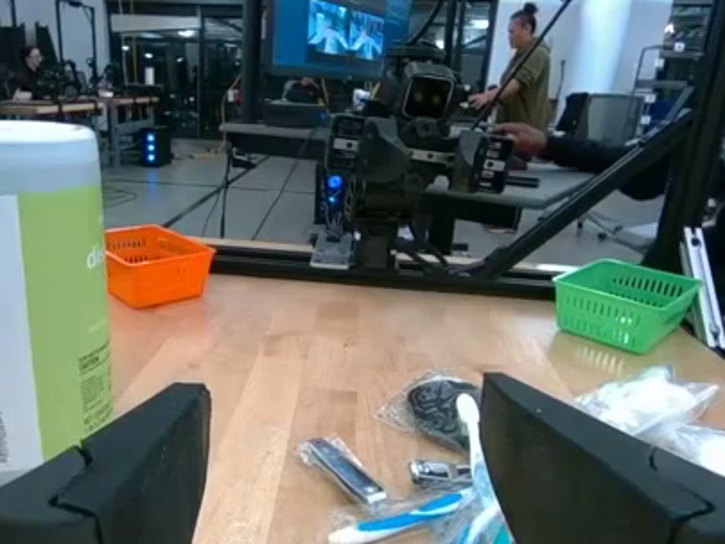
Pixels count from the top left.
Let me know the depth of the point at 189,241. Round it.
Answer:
Around 70cm.
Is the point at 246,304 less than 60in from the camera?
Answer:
Yes.
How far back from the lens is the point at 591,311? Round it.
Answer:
Around 64cm.
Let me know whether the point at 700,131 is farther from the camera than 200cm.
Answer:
No.
